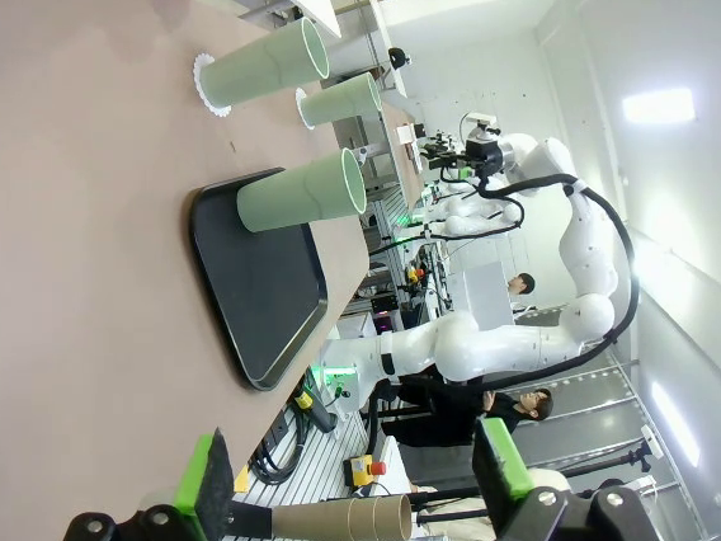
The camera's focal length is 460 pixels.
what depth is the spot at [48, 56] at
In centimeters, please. 30.8 cm
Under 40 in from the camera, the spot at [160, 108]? yes
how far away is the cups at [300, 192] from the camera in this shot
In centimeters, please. 56.2 cm
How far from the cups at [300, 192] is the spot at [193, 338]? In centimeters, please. 22.1 cm
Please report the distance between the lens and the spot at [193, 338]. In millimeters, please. 459 mm
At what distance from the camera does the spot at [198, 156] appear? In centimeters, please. 52.9 cm
